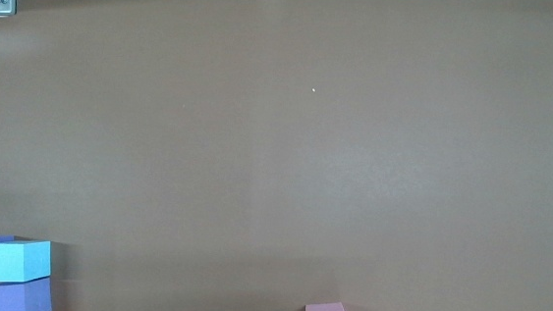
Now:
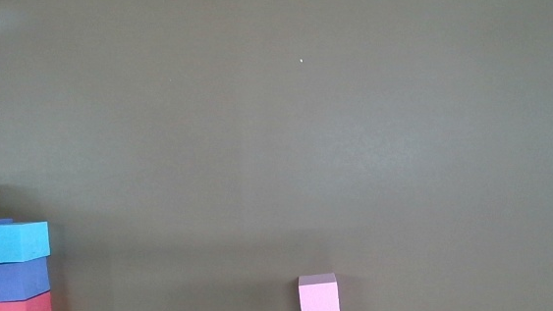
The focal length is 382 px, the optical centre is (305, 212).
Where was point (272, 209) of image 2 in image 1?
[281, 236]
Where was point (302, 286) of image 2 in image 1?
out of view
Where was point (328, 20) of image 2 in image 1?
[341, 51]
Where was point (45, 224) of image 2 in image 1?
[48, 243]
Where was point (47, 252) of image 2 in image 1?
[48, 273]
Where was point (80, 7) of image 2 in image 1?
[98, 33]
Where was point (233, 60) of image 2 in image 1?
[246, 87]
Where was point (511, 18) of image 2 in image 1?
[520, 54]
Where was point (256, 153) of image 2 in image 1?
[266, 180]
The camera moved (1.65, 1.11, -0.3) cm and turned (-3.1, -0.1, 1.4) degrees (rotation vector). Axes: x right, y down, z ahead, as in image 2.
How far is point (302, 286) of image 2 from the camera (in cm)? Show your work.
In image 1: out of view, so can't triangulate
Estimated depth ≈ 59.5 cm
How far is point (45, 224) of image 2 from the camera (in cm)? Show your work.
In image 1: (48, 243)
Lens distortion: small
Corrected for the turn = (48, 243) rotated by (3.1, 0.1, -1.4) degrees = (50, 228)
Disparity in x = 50 - 45 = 5 px, too small to triangulate
Estimated depth ≈ 64.6 cm
